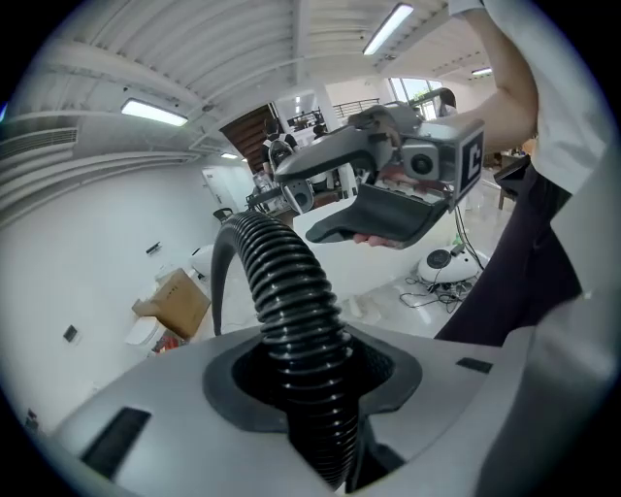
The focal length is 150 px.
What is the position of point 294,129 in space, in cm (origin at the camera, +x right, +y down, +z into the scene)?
(-33.7, -287.2, 288.9)

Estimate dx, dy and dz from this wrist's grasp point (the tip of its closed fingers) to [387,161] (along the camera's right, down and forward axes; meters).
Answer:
(0.069, -0.140, 0.010)

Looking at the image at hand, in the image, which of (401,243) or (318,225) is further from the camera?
(318,225)

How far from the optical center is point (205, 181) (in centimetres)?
361.3

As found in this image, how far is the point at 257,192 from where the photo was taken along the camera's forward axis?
12.405ft

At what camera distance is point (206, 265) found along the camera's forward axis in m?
2.475

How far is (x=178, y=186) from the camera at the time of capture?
99.87 inches

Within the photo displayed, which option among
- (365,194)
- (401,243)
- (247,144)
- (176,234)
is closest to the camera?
(401,243)

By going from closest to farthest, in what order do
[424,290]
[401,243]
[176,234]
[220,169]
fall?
[401,243], [424,290], [176,234], [220,169]

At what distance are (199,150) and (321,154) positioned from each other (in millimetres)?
4445

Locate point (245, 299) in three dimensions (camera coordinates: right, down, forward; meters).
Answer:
(-0.745, 0.570, 1.595)

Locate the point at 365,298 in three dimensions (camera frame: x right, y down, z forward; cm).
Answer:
(42.8, 36.2, 104.5)

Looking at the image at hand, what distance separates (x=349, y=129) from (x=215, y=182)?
5.547 metres

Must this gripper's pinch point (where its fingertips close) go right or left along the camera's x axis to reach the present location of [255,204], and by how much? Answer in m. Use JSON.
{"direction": "left", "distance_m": 1.075}

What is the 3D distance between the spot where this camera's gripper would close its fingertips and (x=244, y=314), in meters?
1.576

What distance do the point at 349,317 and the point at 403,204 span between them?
3.364ft

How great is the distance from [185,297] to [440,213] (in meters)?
2.122

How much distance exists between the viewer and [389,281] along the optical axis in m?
1.070

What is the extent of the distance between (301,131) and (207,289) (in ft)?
12.728

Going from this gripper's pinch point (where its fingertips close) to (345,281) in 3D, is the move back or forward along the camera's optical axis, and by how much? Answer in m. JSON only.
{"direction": "forward", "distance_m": 0.916}

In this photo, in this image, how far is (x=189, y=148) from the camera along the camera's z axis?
2.297m

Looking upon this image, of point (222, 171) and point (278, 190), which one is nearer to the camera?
point (278, 190)

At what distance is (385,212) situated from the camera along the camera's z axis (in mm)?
126

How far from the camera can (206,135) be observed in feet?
7.478

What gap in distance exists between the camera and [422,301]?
83.0 cm

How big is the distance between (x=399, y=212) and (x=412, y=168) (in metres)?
0.039

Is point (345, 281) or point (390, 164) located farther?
point (345, 281)
